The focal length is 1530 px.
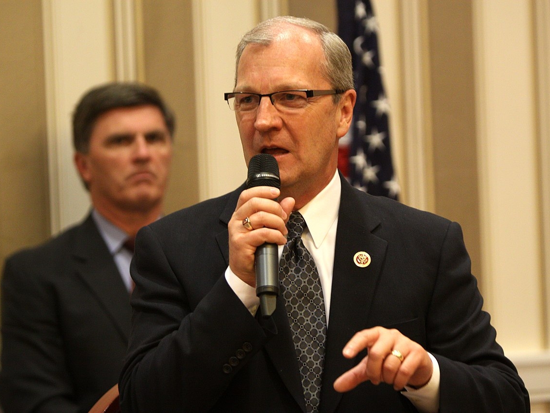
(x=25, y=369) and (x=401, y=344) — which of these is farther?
(x=25, y=369)

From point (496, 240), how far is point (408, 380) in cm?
477

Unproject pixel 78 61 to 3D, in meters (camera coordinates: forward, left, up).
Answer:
(7.17, 0.92, 0.68)

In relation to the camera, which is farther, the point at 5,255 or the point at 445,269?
the point at 5,255

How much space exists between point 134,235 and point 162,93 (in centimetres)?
73

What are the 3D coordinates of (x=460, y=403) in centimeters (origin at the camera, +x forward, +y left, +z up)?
(344, -42, -44)

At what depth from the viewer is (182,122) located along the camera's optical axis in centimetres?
738

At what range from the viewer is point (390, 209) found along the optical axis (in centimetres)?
419

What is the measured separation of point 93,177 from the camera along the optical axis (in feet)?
22.7

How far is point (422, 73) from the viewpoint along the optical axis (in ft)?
25.6

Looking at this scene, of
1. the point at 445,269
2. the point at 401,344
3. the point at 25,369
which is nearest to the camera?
the point at 401,344

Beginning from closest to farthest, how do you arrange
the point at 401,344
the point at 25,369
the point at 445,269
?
the point at 401,344 → the point at 445,269 → the point at 25,369

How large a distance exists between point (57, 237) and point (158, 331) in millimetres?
3354

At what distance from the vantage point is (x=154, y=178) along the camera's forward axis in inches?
270

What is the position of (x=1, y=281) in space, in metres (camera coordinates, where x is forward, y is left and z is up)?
(6.85, 1.23, -0.33)

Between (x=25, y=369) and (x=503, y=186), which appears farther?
(x=503, y=186)

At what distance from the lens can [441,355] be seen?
3.66 meters

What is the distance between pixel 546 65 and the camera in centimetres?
800

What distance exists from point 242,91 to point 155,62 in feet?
11.7

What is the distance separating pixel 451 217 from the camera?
308 inches

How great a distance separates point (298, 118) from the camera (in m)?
3.73

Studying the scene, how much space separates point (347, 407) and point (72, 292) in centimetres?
312

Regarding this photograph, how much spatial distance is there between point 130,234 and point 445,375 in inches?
146
